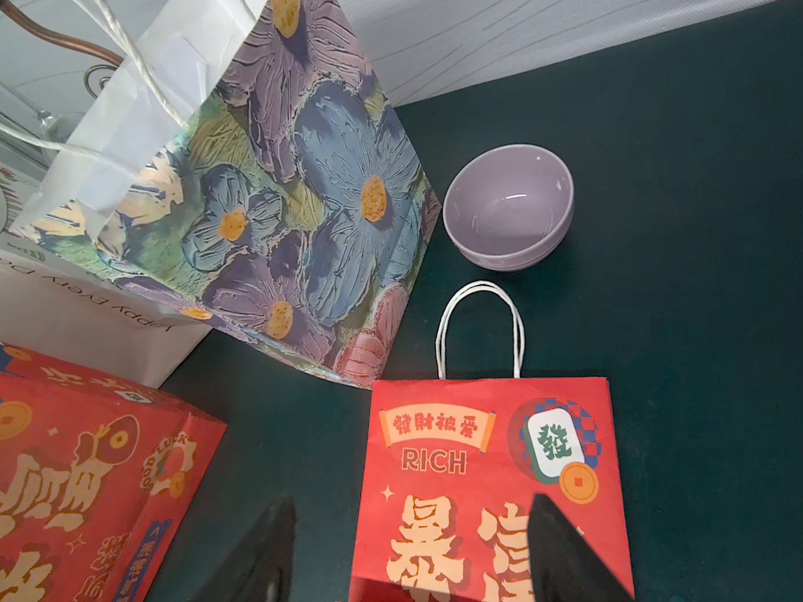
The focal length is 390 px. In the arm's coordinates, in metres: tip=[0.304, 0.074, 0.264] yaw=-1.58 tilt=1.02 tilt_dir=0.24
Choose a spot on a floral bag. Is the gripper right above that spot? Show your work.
Floral bag: at (271, 223)
Going straight down, the gripper lands at: (529, 529)
Offset right in the picture ≈ -0.112 m
Offset up in the picture ≈ 0.155 m
Picture right, in the arm's axes = (cos(yaw), sin(yaw)) = (cos(-1.58), sin(-1.58)) = (-0.009, -1.000)
Picture up, in the arm's axes = (-sin(yaw), cos(yaw)) = (1.000, -0.009)
Move = offset right · picture right + offset up · picture up = -0.112 · (-0.009, -1.000) + 0.155 · (1.000, -0.009) = (0.156, 0.111) m
Goal = tip + move = (0.304, 0.074) + (0.156, 0.111) = (0.460, 0.185) m
Distance to move = √(0.156² + 0.111²) = 0.191 m
Lined up (within 0.02 m)? 0.191 ≥ 0.02, so no
